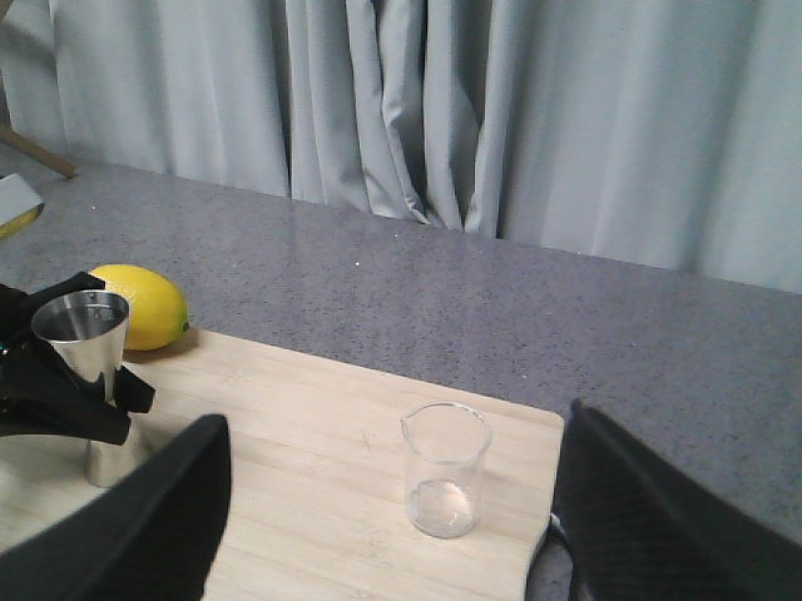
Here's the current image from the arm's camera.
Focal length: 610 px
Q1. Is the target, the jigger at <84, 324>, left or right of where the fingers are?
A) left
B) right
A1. A

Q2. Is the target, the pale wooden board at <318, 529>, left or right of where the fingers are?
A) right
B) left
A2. B

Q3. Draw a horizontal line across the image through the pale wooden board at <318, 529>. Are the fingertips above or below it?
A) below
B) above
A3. B

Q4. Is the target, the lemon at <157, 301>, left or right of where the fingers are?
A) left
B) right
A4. A

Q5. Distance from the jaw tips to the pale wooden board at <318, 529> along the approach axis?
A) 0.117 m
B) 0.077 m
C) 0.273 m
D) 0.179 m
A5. D

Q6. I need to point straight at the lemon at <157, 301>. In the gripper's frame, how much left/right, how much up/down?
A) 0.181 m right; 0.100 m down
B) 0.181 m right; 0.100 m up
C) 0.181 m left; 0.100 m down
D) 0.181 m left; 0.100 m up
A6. C

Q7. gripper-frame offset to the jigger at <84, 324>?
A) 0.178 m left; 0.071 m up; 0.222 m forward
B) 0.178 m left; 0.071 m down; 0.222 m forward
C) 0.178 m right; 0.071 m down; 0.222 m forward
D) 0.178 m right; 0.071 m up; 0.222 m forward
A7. B

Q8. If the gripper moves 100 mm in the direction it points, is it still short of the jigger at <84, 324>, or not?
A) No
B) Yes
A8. B

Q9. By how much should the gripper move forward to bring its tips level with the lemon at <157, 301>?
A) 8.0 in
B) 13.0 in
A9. B

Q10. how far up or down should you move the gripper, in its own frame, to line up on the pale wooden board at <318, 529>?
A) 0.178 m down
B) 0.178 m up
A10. A

